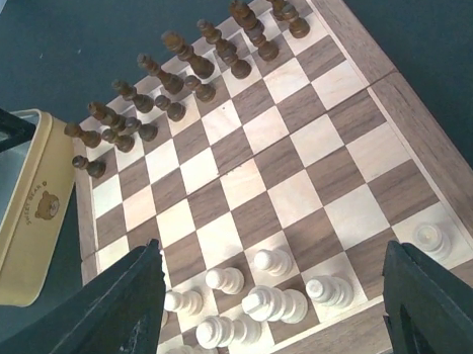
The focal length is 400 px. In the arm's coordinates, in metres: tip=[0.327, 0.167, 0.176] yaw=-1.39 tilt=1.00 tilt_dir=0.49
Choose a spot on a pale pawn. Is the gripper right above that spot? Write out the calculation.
Pale pawn: pixel (325, 290)
Where the gripper would land: (396, 305)
Offset right in the picture ~ -0.023 m
Offset up in the picture ~ 0.003 m
Picture right, in the arm's axes = (cos(yaw), sin(yaw)) = (cos(-1.39), sin(-1.39)) = (0.180, -0.984)
Picture up, in the arm's axes = (-sin(yaw), cos(yaw)) = (0.984, 0.180)
Move = offset right * picture right + offset up * picture up = -0.023 * (0.180, -0.984) + 0.003 * (0.984, 0.180) = (-0.001, 0.023) m
Goal = tip + move = (0.327, 0.167) + (-0.001, 0.023) = (0.326, 0.190) m
Length of the move = sqrt((-0.001)**2 + 0.023**2) = 0.023 m
Lined up (within 0.02 m)? 0.023 >= 0.02, so no
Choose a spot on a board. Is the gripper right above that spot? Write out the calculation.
Board: pixel (317, 159)
Where the gripper would land: (396, 305)
Offset right in the picture ~ -0.035 m
Offset up in the picture ~ 0.089 m
Picture right, in the arm's axes = (cos(yaw), sin(yaw)) = (cos(-1.39), sin(-1.39)) = (0.180, -0.984)
Picture up, in the arm's axes = (-sin(yaw), cos(yaw)) = (0.984, 0.180)
Move = offset right * picture right + offset up * picture up = -0.035 * (0.180, -0.984) + 0.089 * (0.984, 0.180) = (0.081, 0.050) m
Goal = tip + move = (0.327, 0.167) + (0.081, 0.050) = (0.408, 0.217) m
Length of the move = sqrt(0.081**2 + 0.050**2) = 0.095 m
Lined up (within 0.02 m)? 0.095 >= 0.02, so no
